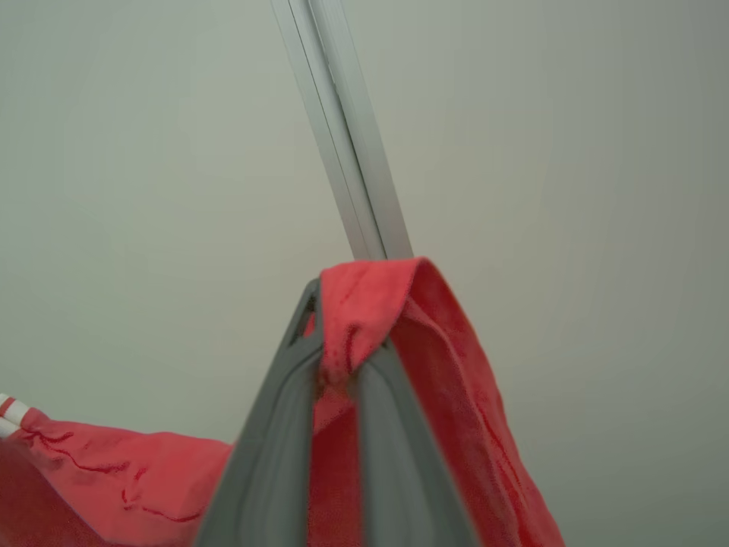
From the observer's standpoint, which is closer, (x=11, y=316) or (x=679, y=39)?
(x=679, y=39)

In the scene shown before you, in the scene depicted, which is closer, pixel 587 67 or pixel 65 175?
pixel 587 67

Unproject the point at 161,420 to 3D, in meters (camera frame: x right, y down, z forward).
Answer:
(-0.350, 0.253, 0.614)

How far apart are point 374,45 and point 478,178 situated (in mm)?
183

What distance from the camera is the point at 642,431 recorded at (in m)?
0.44

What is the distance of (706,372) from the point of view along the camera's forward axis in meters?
0.41

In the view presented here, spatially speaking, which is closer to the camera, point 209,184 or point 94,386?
point 209,184

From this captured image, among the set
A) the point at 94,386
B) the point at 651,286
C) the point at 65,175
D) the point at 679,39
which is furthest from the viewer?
the point at 94,386

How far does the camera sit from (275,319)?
1.687ft

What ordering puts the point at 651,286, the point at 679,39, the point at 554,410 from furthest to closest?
the point at 554,410
the point at 651,286
the point at 679,39

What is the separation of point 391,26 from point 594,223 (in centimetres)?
29.9

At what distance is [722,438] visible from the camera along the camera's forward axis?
1.394ft

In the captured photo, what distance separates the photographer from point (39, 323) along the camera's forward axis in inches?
24.78

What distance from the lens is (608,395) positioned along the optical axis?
17.40 inches

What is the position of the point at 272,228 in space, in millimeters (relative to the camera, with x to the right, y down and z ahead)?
(-122, -60, 482)

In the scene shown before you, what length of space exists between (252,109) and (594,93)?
37.4 centimetres

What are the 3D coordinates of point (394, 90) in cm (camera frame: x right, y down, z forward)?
(3.2, -20.1, 40.7)

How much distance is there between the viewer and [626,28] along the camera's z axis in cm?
34.7

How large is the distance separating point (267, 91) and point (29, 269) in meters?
0.55

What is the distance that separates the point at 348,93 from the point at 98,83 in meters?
0.37

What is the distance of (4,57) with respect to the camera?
51.9 centimetres

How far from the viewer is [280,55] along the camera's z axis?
427mm

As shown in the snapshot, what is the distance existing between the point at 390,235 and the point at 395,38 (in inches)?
8.38
